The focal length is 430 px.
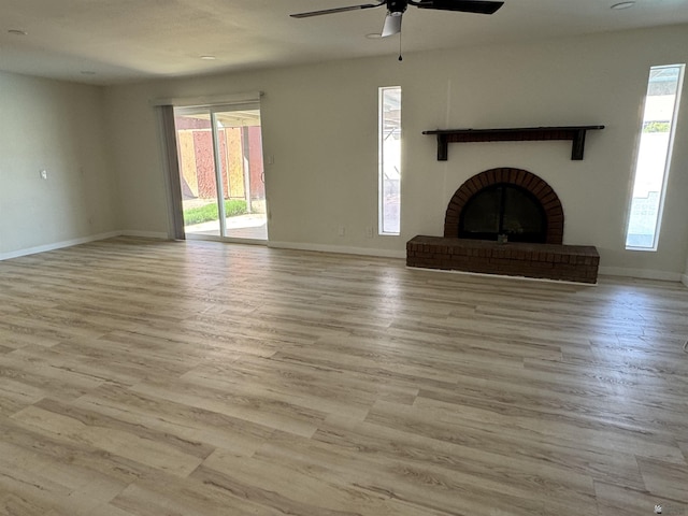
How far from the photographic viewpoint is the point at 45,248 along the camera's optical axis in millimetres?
6355

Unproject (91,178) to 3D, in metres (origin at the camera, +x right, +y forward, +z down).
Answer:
(-4.10, 6.97, -1.28)

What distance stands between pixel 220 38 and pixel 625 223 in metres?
4.55

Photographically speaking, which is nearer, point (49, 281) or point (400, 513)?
point (400, 513)

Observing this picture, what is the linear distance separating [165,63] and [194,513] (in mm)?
5259

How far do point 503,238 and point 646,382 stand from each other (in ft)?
8.34

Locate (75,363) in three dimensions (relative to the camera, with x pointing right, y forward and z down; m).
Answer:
(-1.75, 2.80, 0.69)

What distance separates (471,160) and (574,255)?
1.56m

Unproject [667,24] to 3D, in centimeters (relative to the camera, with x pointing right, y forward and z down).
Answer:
(302, 401, -218)

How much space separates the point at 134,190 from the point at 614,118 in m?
6.88

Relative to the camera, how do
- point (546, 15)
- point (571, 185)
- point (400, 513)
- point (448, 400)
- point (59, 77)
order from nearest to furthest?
point (400, 513)
point (448, 400)
point (546, 15)
point (571, 185)
point (59, 77)

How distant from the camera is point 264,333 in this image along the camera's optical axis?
3.24 meters

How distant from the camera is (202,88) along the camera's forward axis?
6.24 metres

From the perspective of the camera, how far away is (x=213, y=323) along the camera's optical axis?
11.4 ft

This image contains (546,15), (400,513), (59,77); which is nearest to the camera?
(400,513)

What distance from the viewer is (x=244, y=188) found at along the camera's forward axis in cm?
654

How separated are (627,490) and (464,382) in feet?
3.08

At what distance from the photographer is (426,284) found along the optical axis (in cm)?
441

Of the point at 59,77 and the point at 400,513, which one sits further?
the point at 59,77

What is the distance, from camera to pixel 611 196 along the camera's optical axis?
4555mm

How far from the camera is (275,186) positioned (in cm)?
614

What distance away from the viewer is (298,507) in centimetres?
161

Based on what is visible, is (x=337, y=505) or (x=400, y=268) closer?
(x=337, y=505)
